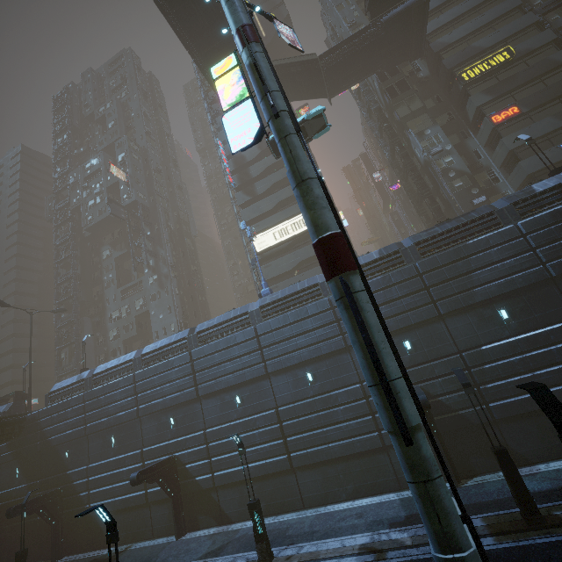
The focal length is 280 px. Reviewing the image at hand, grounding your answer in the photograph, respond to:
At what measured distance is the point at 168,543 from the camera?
18828 mm

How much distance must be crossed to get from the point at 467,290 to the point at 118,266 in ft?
170

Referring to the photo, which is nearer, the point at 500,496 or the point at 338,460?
the point at 500,496

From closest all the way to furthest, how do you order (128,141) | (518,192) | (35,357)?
1. (518,192)
2. (128,141)
3. (35,357)

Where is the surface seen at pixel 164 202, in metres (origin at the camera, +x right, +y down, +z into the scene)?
(-21.52, -14.54, 51.97)

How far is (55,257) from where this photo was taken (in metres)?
51.2

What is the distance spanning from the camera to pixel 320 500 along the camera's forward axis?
1719 cm

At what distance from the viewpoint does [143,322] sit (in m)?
45.8

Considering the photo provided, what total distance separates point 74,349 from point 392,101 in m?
58.6

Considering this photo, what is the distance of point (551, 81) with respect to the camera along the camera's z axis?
27.2 metres

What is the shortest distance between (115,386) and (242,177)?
98.2 feet

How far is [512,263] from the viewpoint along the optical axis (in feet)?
53.7

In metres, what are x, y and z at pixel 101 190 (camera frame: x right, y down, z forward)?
(-32.25, -16.32, 50.47)

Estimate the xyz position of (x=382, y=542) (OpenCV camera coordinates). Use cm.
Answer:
(431, 1111, 1195)

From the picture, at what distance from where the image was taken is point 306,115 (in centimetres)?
1859

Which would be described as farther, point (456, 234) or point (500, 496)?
point (456, 234)

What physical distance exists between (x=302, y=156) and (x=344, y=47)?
32.4 metres

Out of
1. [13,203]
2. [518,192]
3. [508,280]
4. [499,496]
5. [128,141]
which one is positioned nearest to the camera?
[499,496]

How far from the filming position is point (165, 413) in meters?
22.4

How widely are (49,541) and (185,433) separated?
1589 cm

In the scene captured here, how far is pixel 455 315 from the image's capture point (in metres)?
16.9

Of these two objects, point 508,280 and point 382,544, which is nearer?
point 382,544

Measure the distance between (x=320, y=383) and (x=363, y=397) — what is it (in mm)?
2832
